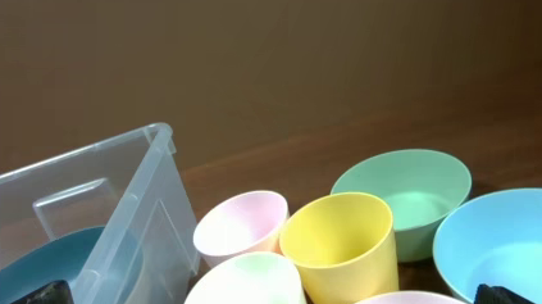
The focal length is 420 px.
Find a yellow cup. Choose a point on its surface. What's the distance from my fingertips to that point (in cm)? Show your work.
Where the fingertips would meet: pixel (283, 302), depth ~ 9.5 cm
Yellow cup: pixel (337, 243), depth ~ 31.8 cm
Ahead = object depth - fingertip depth = 31.8 - 9.5 = 22.3 cm
Right of the fingertips ~ 4.1 cm
Down from the fingertips ~ 3.6 cm
Total distance = sqrt(ahead**2 + right**2 + down**2) = sqrt(22.3**2 + 4.1**2 + 3.6**2) = 23.0 cm
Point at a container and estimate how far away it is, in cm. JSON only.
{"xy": [110, 185], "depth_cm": 42.9}
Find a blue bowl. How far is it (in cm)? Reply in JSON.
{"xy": [540, 241], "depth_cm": 30.8}
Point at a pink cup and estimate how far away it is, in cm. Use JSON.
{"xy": [238, 228], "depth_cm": 35.5}
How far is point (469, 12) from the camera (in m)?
0.558
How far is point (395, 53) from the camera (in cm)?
58.2
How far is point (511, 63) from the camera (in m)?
0.591
